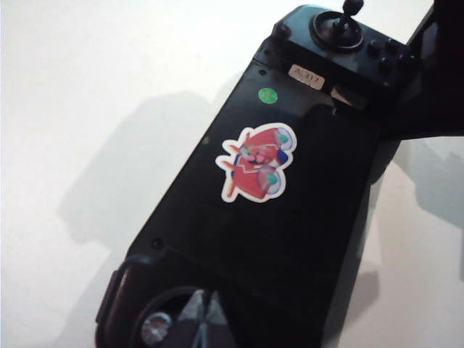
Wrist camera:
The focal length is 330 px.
### Depth estimate for the red cartoon sticker, please.
146 millimetres

### how wide would u say the red cartoon sticker is
33 millimetres

